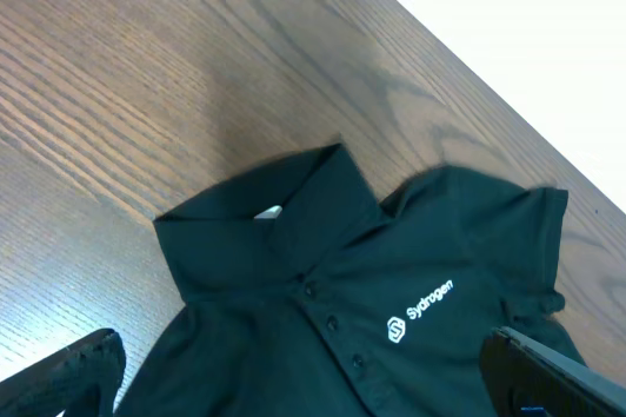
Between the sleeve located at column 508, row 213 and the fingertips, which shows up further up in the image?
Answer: The sleeve located at column 508, row 213
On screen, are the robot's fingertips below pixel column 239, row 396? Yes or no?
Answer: No
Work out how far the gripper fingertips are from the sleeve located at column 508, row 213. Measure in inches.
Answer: 15.9 in
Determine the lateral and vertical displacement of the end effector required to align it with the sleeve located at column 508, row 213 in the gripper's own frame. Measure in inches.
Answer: Right: 9.0 in, down: 4.6 in
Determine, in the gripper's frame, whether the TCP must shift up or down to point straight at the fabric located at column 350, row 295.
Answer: Down
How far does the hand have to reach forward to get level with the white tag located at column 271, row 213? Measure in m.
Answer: 0.236 m
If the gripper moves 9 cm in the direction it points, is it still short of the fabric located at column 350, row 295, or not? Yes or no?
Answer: Yes
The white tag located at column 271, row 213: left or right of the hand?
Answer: Left
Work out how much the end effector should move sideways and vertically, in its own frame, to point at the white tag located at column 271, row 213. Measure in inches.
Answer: Left: 1.2 in, down: 3.1 in
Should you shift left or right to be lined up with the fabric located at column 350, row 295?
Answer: Right
